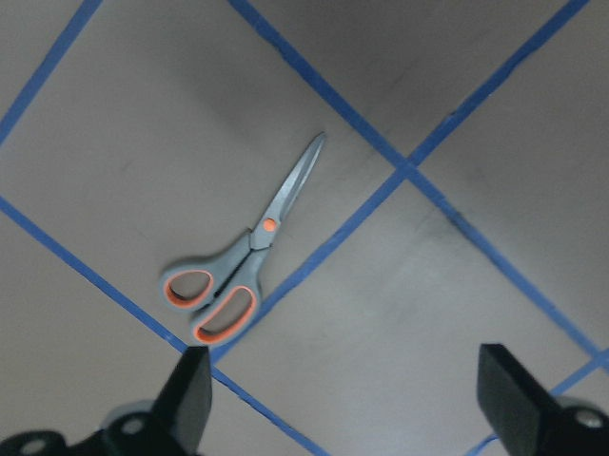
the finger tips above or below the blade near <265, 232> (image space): below
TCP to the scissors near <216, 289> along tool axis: 17.9 cm
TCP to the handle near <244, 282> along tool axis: 17.6 cm
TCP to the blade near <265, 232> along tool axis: 17.0 cm
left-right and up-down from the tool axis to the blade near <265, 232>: 4.4 cm left; 3.8 cm up
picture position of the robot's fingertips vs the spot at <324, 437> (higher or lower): higher
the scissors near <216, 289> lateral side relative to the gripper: left
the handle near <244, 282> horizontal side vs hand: left
